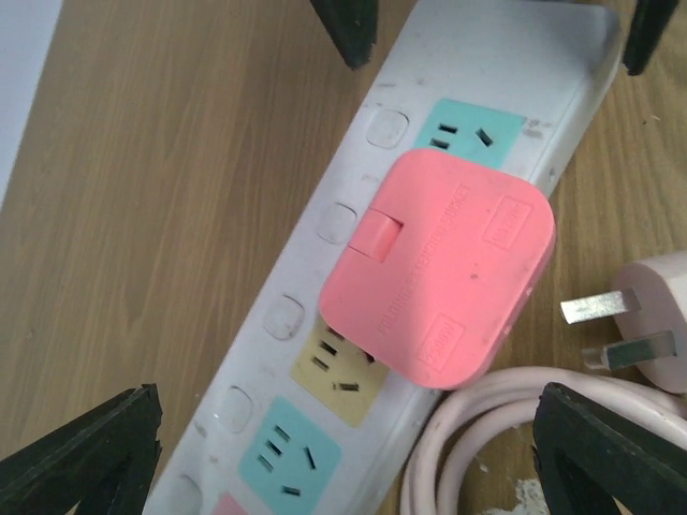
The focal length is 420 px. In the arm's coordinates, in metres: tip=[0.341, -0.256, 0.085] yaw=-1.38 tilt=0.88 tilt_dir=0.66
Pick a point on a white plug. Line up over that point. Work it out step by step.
White plug: at (647, 299)
Going straight down, the gripper lands at: (415, 406)
Gap right in the image ≈ 0.067 m
Gap up in the image ≈ 0.027 m
Image right, in the arm's axes = (cos(yaw), sin(yaw)) = (cos(-1.38), sin(-1.38)) = (0.190, -0.982)
Image up, in the arm's axes = (-sin(yaw), cos(yaw)) = (0.982, 0.190)
Move = gap right · image right + gap up · image up = 0.067 · (0.190, -0.982) + 0.027 · (0.982, 0.190) = (0.039, -0.061) m
New position = tip + move = (0.341, -0.256) + (0.039, -0.061) = (0.380, -0.317) m
Length of the move = √(0.039² + (-0.061)²) = 0.072 m
Lined up to begin with (within 0.02 m)? 0.072 ≥ 0.02, so no
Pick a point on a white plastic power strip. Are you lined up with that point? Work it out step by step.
White plastic power strip: at (273, 445)
Going straight down, the gripper lands at: (415, 406)
Gap right in the image ≈ -0.055 m
Gap up in the image ≈ -0.014 m
Image right, in the arm's axes = (cos(yaw), sin(yaw)) = (cos(-1.38), sin(-1.38)) = (0.190, -0.982)
Image up, in the arm's axes = (-sin(yaw), cos(yaw)) = (0.982, 0.190)
Move = gap right · image right + gap up · image up = -0.055 · (0.190, -0.982) + (-0.014) · (0.982, 0.190) = (-0.024, 0.051) m
New position = tip + move = (0.341, -0.256) + (-0.024, 0.051) = (0.317, -0.205) m
Length of the move = √((-0.024)² + 0.051²) = 0.056 m
Lined up (within 0.02 m)? 0.056 ≥ 0.02, so no
